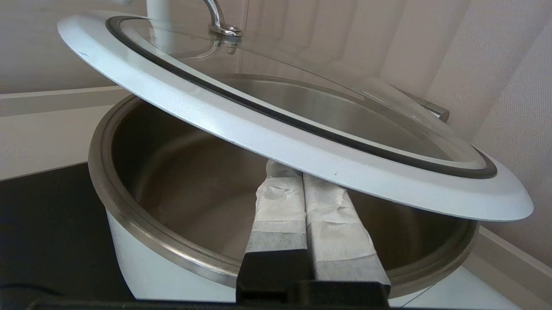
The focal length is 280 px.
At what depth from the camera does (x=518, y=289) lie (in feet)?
0.97

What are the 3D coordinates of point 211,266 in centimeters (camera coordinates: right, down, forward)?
(-2.9, 4.8, 12.2)

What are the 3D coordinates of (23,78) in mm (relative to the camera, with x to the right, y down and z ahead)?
(-399, -123, 433)

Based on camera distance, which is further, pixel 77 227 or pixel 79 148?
pixel 79 148

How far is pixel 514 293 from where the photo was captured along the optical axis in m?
0.29

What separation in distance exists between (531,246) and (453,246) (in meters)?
0.24

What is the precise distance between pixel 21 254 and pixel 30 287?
0.04 m

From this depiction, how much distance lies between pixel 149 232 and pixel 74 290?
14.6 centimetres

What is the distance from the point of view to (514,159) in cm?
31.4

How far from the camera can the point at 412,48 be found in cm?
37.3

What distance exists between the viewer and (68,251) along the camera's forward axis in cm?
24.2

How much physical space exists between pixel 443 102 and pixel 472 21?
9.6cm

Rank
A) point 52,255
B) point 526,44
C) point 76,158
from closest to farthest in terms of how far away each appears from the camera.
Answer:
point 52,255 < point 526,44 < point 76,158

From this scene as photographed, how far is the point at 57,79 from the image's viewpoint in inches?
18.02

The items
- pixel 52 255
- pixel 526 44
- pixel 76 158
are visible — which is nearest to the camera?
pixel 52 255

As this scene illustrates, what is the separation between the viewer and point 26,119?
0.40 metres

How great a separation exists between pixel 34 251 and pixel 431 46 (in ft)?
1.57

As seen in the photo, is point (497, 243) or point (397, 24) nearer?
point (497, 243)

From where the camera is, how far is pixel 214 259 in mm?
124

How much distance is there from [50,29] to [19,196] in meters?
0.29

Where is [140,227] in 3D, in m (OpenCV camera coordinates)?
(-0.067, 0.034, 0.135)

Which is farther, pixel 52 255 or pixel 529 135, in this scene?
pixel 529 135

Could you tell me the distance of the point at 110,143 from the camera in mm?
193
